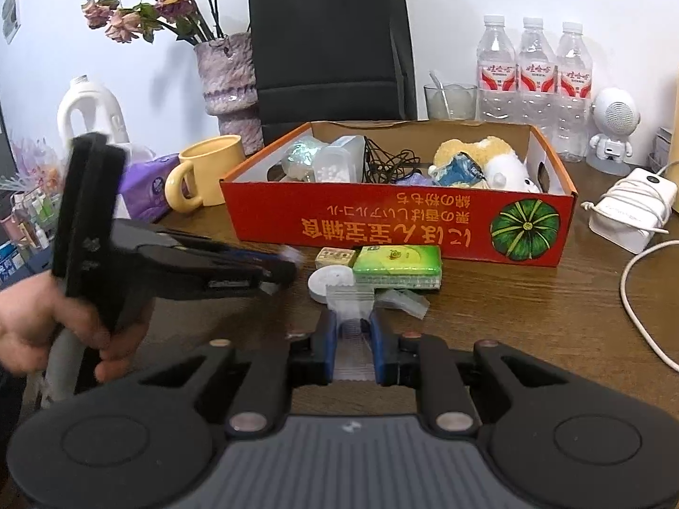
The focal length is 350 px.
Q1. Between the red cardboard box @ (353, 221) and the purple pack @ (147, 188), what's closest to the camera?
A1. red cardboard box

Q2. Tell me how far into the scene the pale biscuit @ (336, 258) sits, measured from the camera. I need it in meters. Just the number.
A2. 0.304

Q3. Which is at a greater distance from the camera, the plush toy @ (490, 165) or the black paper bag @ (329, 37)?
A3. black paper bag

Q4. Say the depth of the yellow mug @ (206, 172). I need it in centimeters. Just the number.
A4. 43.9

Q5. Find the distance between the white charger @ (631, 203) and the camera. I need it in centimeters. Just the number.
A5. 28.5

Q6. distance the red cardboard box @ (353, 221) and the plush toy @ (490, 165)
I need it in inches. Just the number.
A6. 6.9

